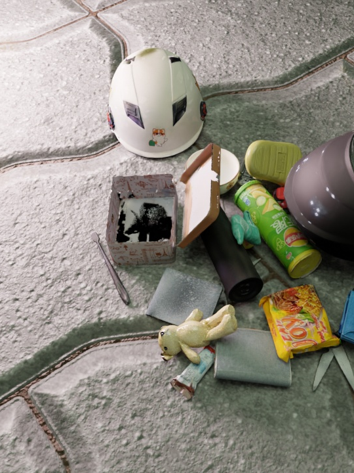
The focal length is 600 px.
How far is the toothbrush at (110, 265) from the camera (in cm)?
116.5
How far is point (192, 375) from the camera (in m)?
1.01
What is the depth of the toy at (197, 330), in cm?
102.3
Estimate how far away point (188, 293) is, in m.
1.09
